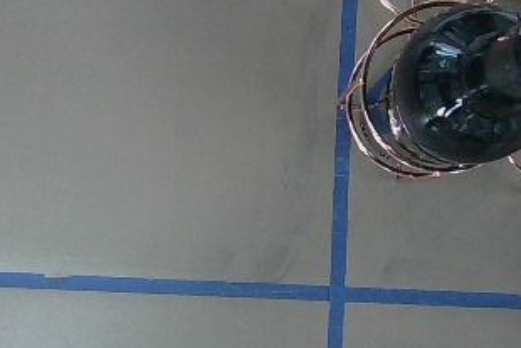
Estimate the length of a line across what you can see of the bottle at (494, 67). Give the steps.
Physical size ≈ 6.5 cm
Opposite edges: (494, 7), (494, 158)
Size in pixels = 158 − 7 = 151 px
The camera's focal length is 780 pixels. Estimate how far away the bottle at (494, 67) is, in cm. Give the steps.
Depth = focal length × physical size / size in pixels = 780 × 6.5 / 151 = 33.6 cm
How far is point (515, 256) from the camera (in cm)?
50.4
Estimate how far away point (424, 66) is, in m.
0.337
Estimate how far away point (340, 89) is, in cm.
50.4
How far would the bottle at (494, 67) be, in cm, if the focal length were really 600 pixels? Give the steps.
Depth = focal length × physical size / size in pixels = 600 × 6.5 / 151 = 25.8 cm
